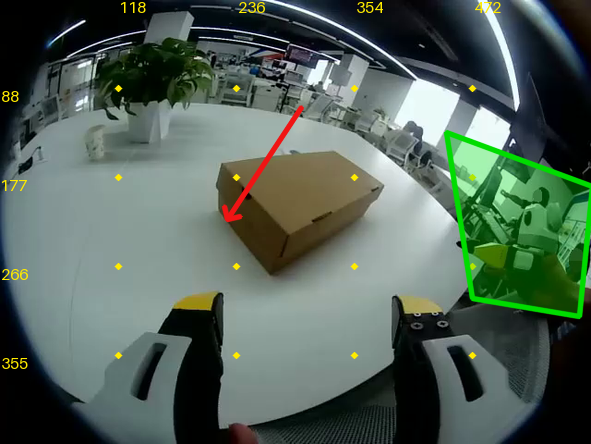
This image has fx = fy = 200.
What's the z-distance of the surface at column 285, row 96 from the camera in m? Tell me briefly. 3.24 m.
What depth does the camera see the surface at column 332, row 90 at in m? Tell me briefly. I'd estimate 3.53 m.
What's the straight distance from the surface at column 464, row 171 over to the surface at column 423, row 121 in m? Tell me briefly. The distance is about 2.32 m.
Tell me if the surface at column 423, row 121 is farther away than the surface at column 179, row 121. Yes.
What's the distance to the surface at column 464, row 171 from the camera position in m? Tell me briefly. Somewhere near 2.84 m.
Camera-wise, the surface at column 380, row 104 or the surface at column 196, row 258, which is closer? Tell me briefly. The surface at column 196, row 258 is closer.
